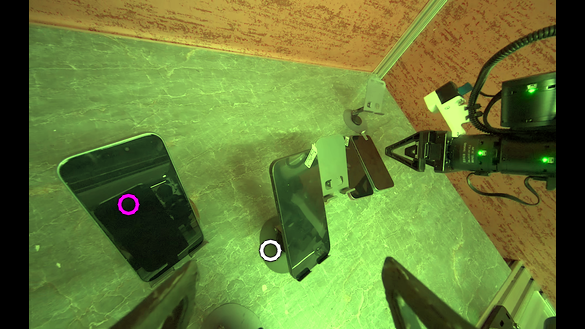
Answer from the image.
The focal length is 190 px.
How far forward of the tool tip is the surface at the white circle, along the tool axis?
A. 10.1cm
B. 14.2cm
B.
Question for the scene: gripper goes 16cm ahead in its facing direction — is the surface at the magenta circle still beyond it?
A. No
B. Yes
A.
